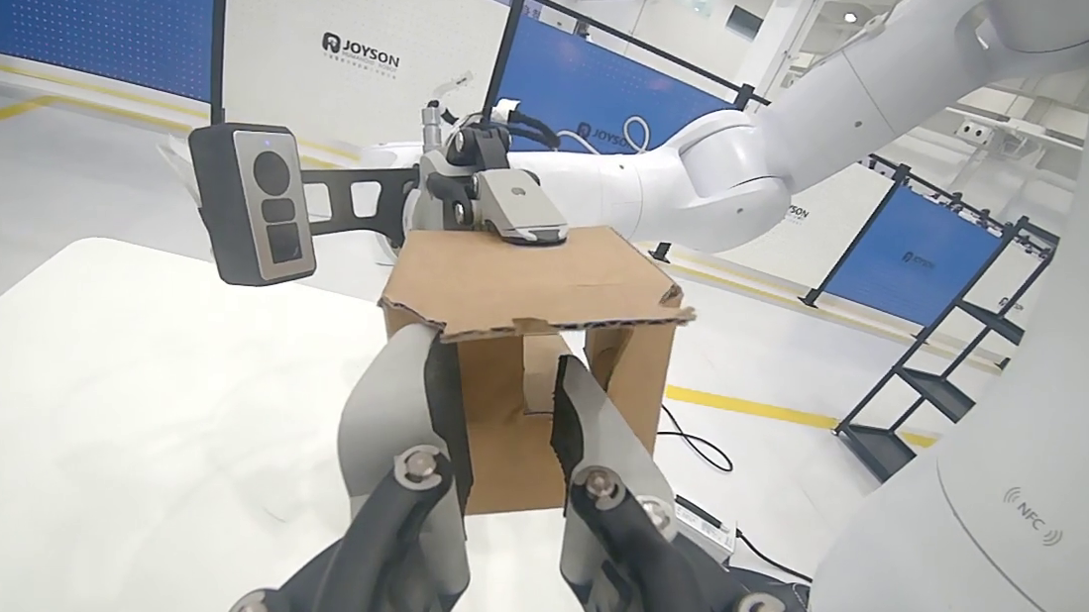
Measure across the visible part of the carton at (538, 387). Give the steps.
True size ≈ 8.4 cm
Edges: (535, 248), (541, 508)
Size in pixels = √((541 - 535)² + (508 - 248)²) = 260 px
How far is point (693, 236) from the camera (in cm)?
42.2
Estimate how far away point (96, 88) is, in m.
2.410
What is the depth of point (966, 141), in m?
3.934
